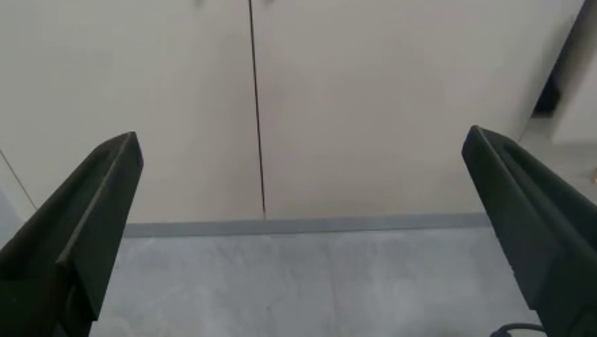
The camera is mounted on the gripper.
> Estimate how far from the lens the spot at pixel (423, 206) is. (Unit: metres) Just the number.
0.784
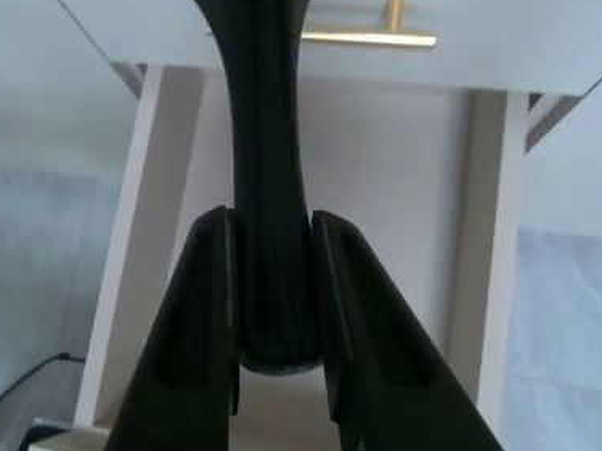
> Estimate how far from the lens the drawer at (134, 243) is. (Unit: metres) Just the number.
0.487
